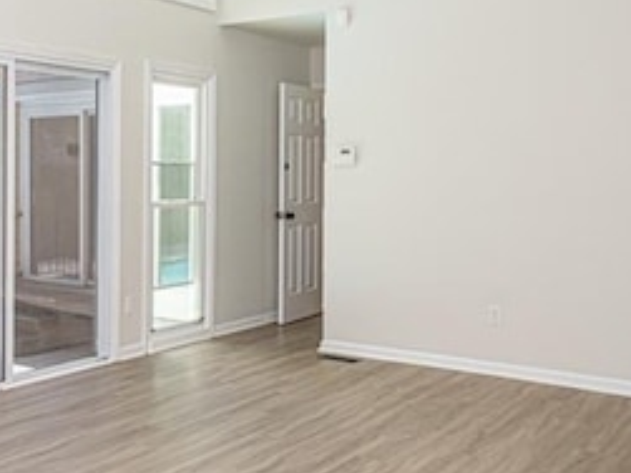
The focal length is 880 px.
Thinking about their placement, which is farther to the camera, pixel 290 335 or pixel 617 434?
pixel 290 335

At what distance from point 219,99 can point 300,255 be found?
1.72m

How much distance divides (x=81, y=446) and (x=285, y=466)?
0.98 m

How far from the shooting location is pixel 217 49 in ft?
22.6

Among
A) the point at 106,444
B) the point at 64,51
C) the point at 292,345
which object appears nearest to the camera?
the point at 106,444

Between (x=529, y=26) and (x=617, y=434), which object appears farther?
(x=529, y=26)

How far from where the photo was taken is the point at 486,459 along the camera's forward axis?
4411 millimetres

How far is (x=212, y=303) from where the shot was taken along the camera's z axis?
6.98m

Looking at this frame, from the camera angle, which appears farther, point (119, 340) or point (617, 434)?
point (119, 340)

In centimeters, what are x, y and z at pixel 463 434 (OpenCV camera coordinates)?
(72, 101, 480)

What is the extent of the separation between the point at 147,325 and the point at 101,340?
0.47m

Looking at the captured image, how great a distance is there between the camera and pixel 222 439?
4.45 meters

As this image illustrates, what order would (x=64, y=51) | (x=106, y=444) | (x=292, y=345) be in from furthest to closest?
1. (x=292, y=345)
2. (x=64, y=51)
3. (x=106, y=444)

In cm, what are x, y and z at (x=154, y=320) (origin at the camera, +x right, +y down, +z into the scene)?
(-121, 63, 652)

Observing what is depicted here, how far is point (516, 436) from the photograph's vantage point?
15.8 feet

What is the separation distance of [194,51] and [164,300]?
6.28 ft

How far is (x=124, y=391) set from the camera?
17.2 feet

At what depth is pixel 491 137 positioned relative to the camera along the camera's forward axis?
6093 millimetres

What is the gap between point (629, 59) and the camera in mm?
5709

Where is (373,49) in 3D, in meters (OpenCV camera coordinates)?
(0.38, -1.33, 6.41)

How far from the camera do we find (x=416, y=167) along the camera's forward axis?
6328 mm

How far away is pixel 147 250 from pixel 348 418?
2.08m

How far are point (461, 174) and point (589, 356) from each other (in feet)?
4.49
